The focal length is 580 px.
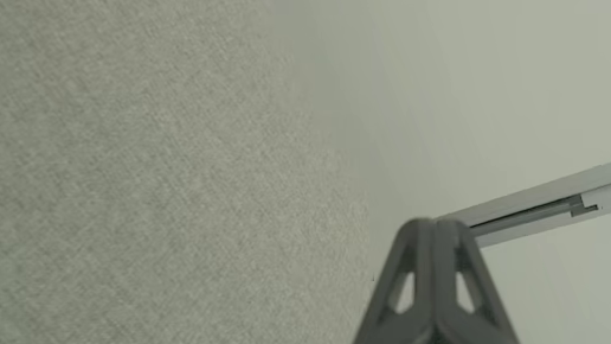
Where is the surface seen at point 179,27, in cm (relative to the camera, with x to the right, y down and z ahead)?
(-5.7, -6.8, 29.7)

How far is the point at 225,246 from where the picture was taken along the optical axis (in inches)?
10.27

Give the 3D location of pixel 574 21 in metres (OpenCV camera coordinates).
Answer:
(0.263, -0.151, 0.534)

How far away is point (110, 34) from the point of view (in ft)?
0.831

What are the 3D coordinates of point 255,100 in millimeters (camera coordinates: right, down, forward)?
(-25, -39, 331)

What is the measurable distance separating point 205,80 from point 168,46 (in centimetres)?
2.4

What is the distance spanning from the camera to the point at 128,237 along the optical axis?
221mm

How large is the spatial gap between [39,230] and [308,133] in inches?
7.97

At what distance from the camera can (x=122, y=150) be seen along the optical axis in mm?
234

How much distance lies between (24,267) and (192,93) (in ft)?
0.390

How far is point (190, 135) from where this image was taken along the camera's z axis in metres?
0.271

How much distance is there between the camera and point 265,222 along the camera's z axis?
0.961 feet

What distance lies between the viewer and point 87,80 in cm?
23.4

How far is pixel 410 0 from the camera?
583mm

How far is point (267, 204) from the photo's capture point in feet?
0.982
